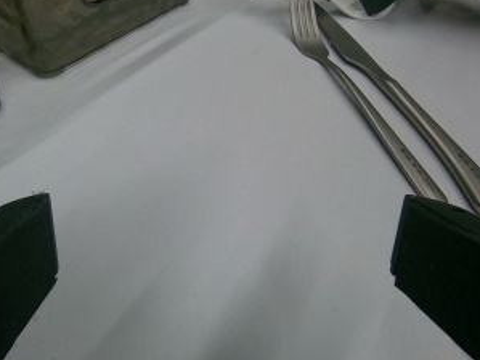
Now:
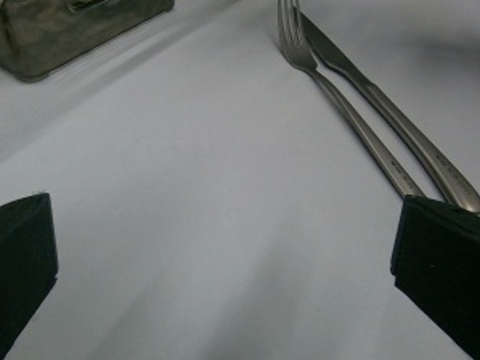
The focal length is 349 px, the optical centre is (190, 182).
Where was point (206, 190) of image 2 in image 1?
[220, 187]
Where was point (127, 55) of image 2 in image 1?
[142, 50]
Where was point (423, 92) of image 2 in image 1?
[445, 87]
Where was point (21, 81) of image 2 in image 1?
[37, 76]
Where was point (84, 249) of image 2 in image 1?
[98, 245]
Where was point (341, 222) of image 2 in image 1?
[357, 221]
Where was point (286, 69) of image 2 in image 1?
[301, 62]
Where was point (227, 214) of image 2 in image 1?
[241, 211]
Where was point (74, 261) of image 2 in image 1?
[89, 256]
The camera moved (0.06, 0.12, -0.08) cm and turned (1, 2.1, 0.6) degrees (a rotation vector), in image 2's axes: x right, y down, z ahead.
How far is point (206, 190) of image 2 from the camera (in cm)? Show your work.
In image 1: (220, 187)
Lens distortion: small
Without the rotation = (220, 187) rotated by (-1, -2.1, -0.6) degrees = (207, 193)
Parallax in y = 193 - 190 = 3 px, too small to triangulate
Depth: about 17.0 cm
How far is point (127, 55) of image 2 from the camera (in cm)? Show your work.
In image 1: (142, 50)
Lens distortion: small
Without the rotation = (142, 50) rotated by (-1, -2.1, -0.6) degrees = (128, 57)
Parallax in y = 57 - 55 = 2 px, too small to triangulate
Depth: about 23.1 cm
